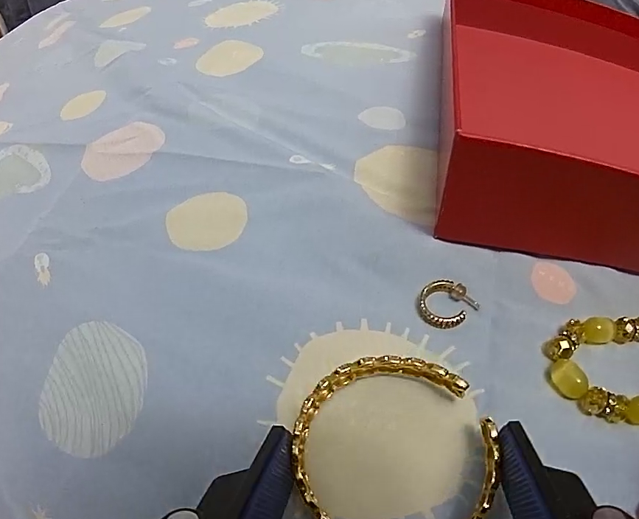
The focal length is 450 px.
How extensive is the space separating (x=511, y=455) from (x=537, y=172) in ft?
0.287

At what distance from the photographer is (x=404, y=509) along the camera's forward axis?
0.356ft

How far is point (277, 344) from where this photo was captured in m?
0.144

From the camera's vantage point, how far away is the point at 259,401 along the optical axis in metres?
0.131

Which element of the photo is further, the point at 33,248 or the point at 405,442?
the point at 33,248

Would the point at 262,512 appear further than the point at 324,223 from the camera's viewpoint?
No

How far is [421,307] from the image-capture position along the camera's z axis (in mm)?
149

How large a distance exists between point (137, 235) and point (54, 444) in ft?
0.290

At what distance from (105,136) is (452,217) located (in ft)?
0.628

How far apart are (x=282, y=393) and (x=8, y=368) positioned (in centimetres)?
11.0

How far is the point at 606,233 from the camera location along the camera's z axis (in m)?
0.143

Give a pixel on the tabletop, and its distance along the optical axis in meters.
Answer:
(98, 204), 0.192 meters

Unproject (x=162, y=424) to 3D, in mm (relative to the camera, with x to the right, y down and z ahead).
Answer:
(-50, 49, 128)

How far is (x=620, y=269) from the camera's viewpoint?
15.6 centimetres

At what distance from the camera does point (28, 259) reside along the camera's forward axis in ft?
0.573

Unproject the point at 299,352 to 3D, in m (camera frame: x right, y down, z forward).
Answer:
(-0.007, 0.029, 0.142)

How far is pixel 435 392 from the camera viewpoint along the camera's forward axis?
130 millimetres

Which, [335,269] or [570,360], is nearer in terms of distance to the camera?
[570,360]
